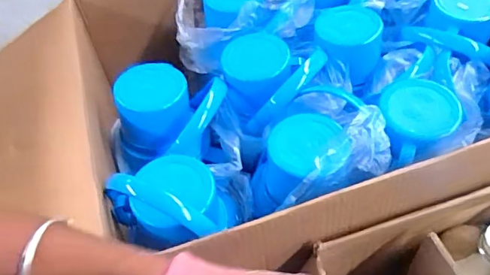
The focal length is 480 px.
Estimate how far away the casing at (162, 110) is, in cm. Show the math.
Edges: (112, 91), (226, 91)
Physical span: about 16.7 cm
Span in the image = 226 - 112 = 114 px
Depth = focal length * physical span / span in the image = 480 * 16.7 / 114 = 70.3 cm
